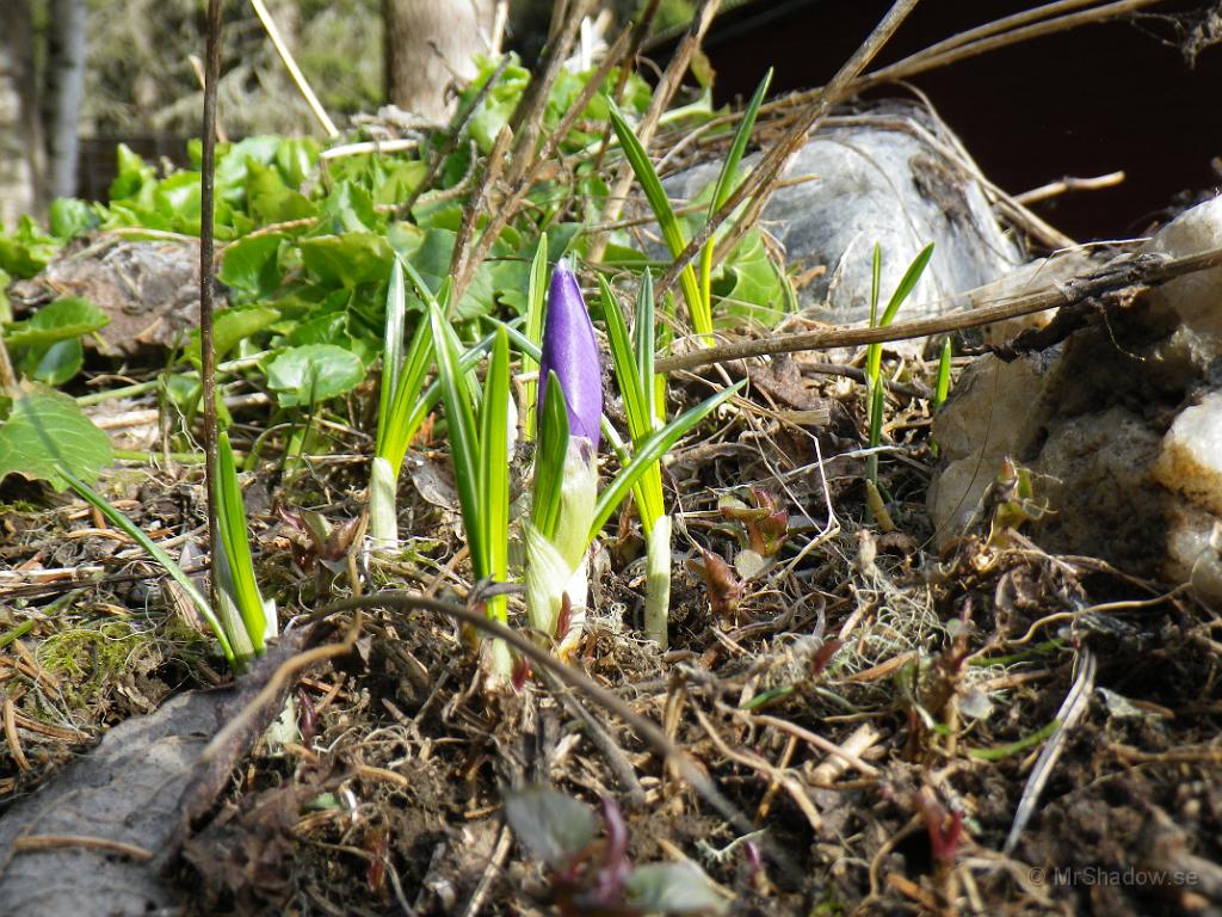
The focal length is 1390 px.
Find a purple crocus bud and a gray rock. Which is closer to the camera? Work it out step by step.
Purple crocus bud: pixel (571, 355), depth ≈ 28.1 cm
Gray rock: pixel (878, 207), depth ≈ 49.0 cm
Comparison: 28.1 < 49.0
Closer: purple crocus bud
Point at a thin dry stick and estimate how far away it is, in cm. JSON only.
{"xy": [572, 682], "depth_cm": 22.6}
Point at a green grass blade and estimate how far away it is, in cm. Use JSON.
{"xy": [497, 465], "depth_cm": 26.6}
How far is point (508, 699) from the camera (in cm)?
26.9
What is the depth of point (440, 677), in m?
0.28
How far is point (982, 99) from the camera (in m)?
0.64
